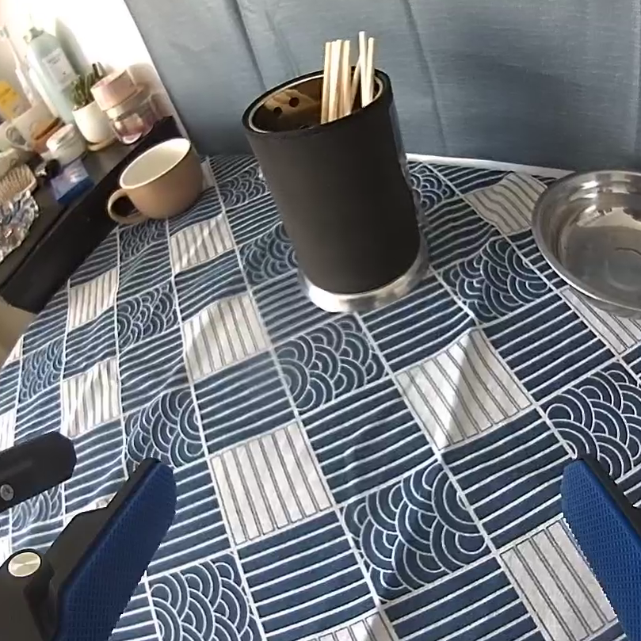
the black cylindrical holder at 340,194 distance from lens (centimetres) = 32
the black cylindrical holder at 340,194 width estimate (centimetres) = 10
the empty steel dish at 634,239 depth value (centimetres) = 37
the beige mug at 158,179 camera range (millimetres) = 504
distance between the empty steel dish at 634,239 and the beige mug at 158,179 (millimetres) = 493
